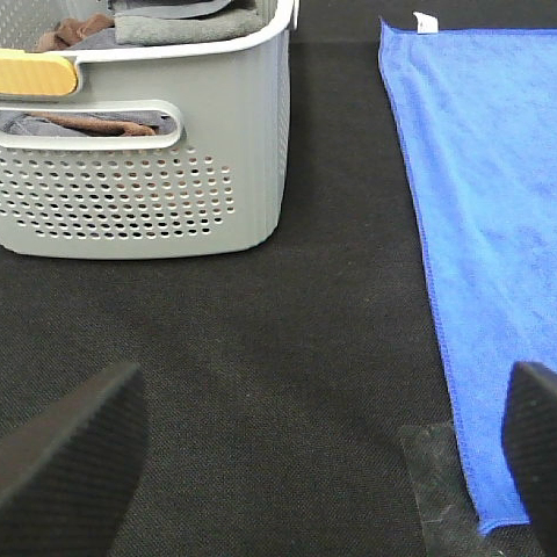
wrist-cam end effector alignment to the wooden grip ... 6 inches left / 2 inches up
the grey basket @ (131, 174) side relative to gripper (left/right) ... Left
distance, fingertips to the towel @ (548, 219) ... 17 inches
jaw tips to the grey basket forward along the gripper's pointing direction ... 11 inches
